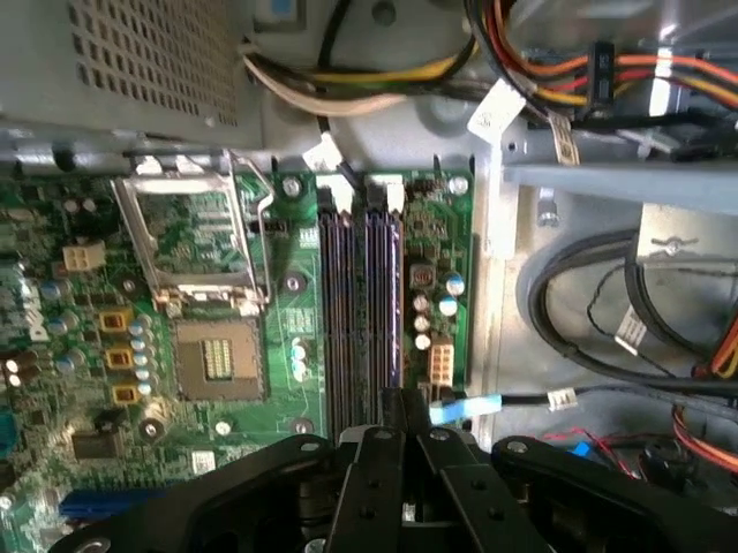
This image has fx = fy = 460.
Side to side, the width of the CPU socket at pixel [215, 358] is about 4 cm.
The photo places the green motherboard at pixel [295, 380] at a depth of 22 cm.
